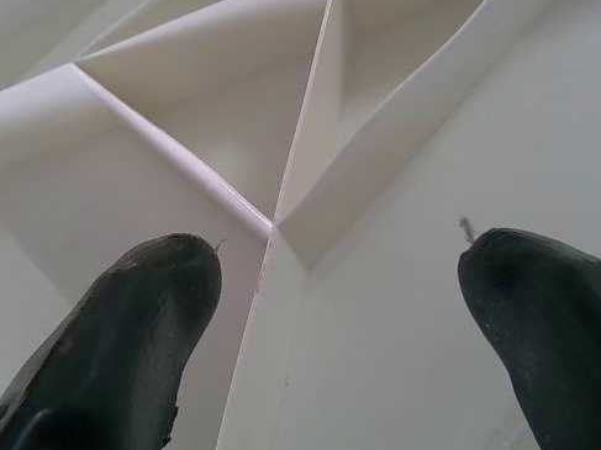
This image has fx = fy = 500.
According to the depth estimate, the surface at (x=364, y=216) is 14 centimetres from the camera.
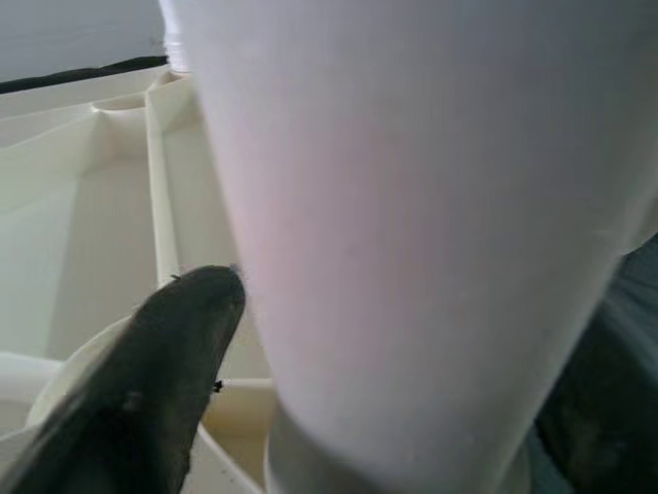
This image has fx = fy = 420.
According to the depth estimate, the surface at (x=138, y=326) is 6 centimetres from the camera.
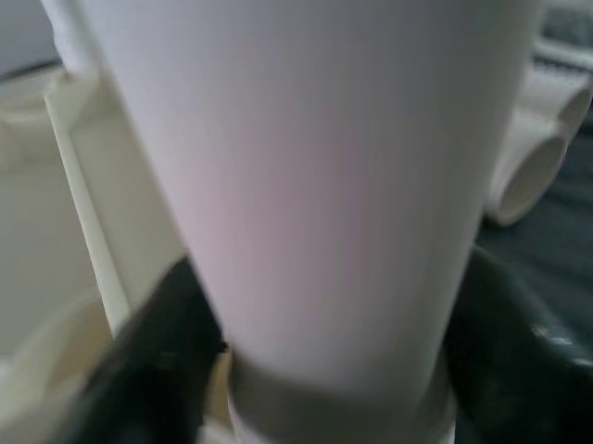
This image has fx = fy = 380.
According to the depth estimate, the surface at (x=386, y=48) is 4 centimetres from the camera.
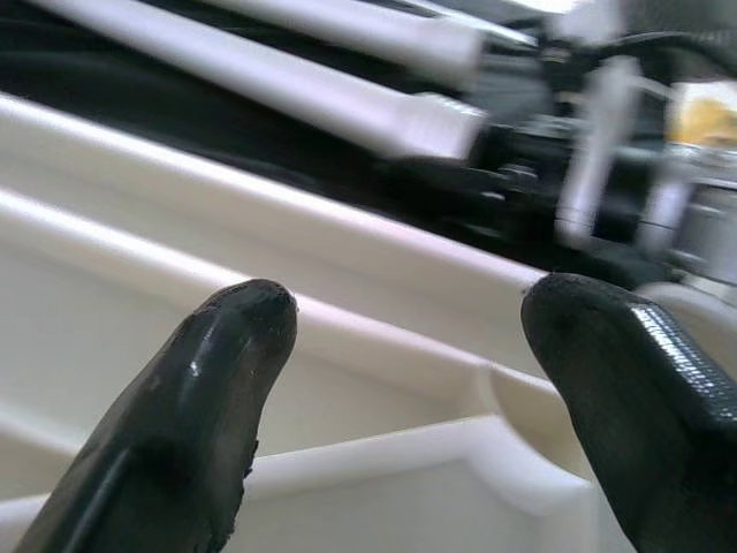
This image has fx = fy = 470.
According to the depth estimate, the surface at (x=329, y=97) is 30 centimetres from the camera.
